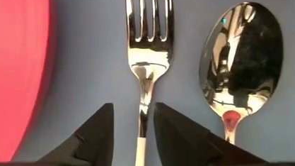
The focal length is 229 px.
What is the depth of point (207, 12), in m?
0.114
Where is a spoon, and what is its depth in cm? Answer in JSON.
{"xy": [240, 66], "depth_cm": 10.2}
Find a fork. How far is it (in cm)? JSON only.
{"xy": [147, 51], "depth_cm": 12.3}
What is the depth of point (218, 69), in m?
0.105
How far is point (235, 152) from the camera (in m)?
0.061
